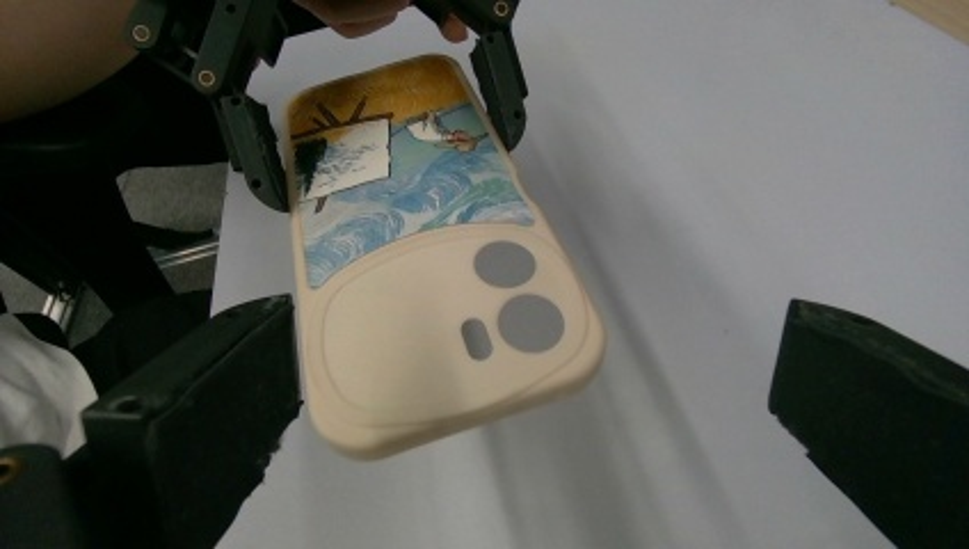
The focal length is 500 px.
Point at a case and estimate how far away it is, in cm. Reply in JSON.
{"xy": [442, 309], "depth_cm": 14.0}
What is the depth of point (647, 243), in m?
0.266
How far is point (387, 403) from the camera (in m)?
0.125
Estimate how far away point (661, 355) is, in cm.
22.8
